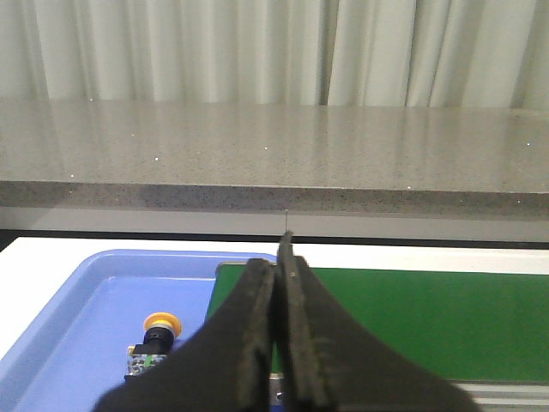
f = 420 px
| camera range to the spot at pixel x=123, y=334 | 462 mm |
| the spot at pixel x=511, y=191 distance from viewpoint | 607 mm |
| deeper of the spot at pixel x=128, y=388 and the spot at pixel x=334, y=186 | The spot at pixel x=334, y=186 |
